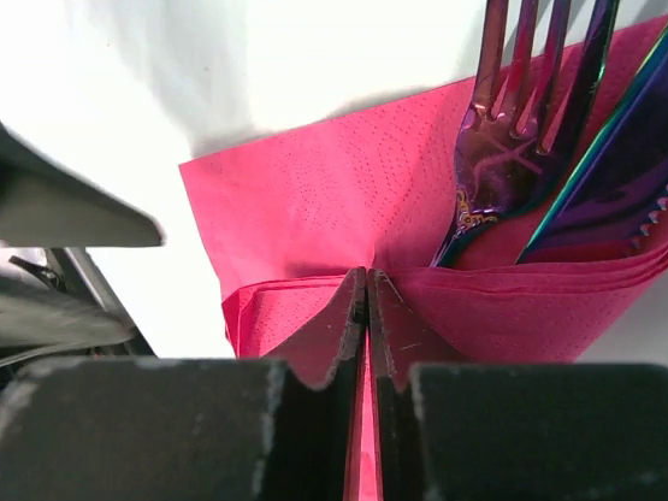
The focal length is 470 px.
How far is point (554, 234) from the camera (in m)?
0.103
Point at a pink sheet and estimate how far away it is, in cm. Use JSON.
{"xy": [305, 205], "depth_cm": 16.7}
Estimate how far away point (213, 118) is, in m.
0.200
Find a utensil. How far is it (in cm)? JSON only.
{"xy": [618, 193], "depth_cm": 9.2}
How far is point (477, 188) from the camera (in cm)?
11.4
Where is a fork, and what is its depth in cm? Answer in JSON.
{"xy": [513, 153], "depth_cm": 10.6}
